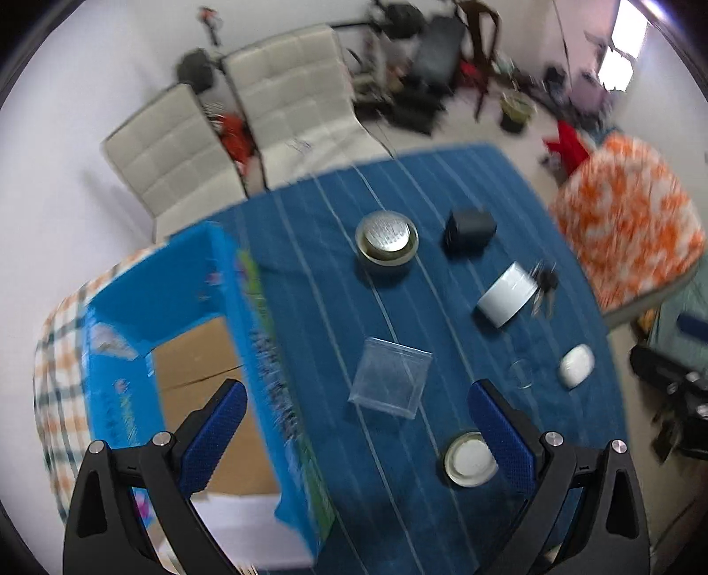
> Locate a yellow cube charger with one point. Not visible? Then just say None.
None
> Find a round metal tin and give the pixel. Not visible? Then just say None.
(387,239)
